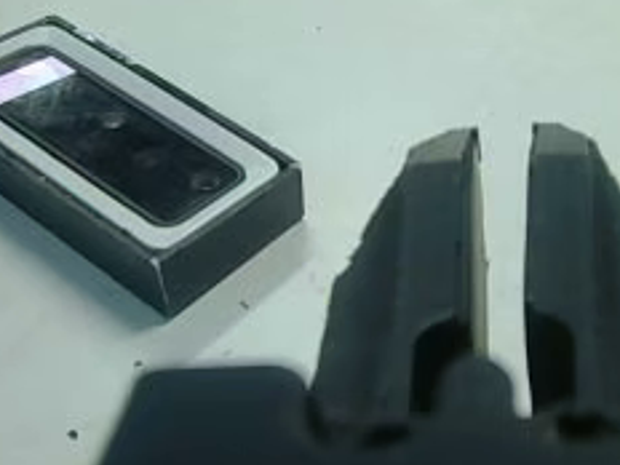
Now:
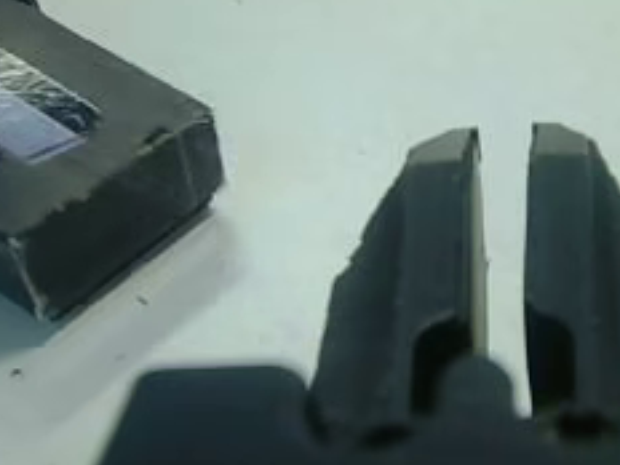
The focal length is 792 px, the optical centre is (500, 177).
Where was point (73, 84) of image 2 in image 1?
moved
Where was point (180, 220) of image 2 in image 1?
[277, 231]
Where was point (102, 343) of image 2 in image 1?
[212, 340]
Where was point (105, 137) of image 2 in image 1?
moved
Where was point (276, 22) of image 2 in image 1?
[354, 50]
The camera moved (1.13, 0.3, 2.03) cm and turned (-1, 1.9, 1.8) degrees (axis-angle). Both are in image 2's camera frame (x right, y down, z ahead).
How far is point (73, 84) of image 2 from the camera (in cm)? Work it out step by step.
In image 1: it moved, so can't triangulate
Depth by eye ≈ 19.4 cm
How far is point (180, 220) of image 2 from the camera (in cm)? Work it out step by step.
In image 1: (277, 231)
Lens distortion: small
Without the rotation = (277, 231) rotated by (1, -1.9, -1.8) degrees = (250, 225)
Shift in x = 250 − 180 = 70 px
Pixels from centre = 250 − 500 = -250 px
Depth = (focal length × move right − pixels from centre × move ahead) / shift = (792 × 1.13 − (-250) × 2.03) / 70 = (894.96 − (-507.5)) / 70 = 1402.46 / 70 = 20.0 cm
